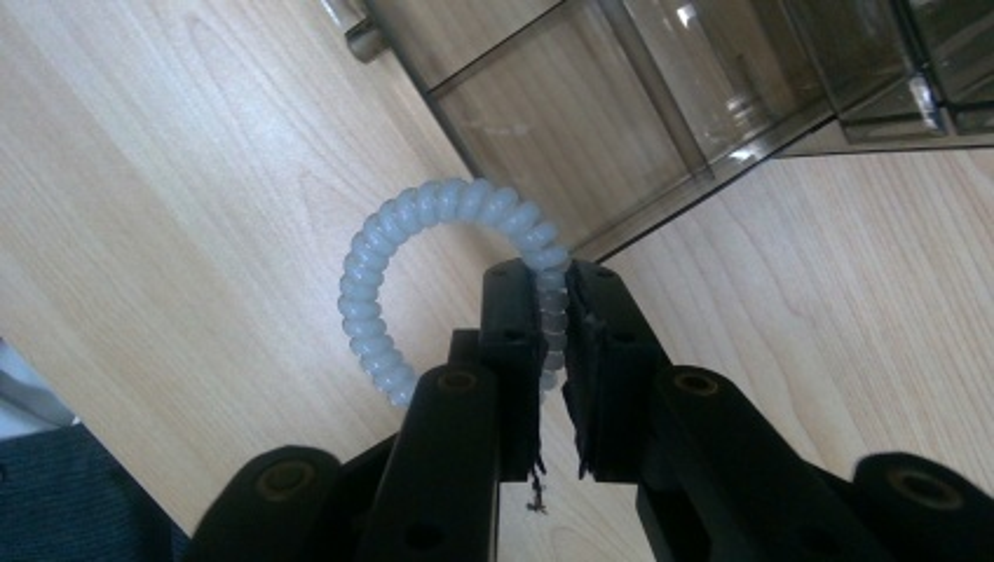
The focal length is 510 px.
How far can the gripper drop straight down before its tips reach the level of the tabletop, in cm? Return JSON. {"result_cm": 7.8}
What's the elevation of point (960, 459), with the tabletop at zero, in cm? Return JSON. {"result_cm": 0.0}
